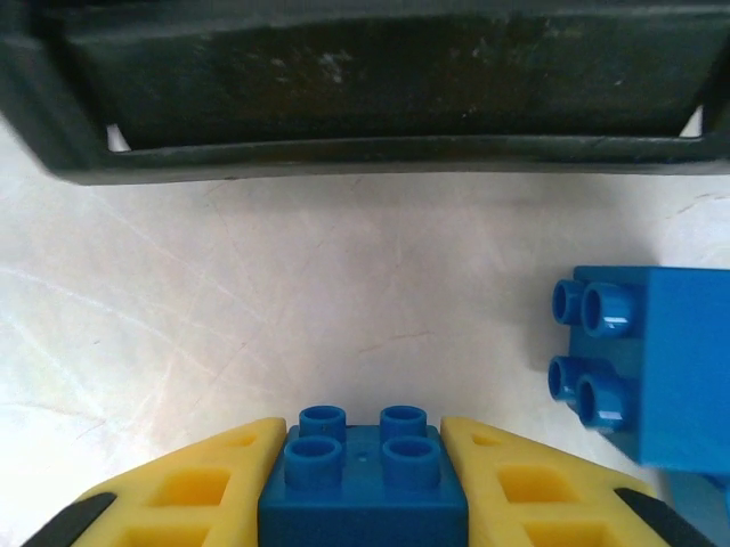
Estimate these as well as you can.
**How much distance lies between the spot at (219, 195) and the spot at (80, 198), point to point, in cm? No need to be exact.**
4

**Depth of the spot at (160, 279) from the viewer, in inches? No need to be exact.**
4

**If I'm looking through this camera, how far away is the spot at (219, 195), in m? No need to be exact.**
0.11

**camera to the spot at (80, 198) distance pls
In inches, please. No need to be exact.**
4

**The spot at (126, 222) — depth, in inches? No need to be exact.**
4

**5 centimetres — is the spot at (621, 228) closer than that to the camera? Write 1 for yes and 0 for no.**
0

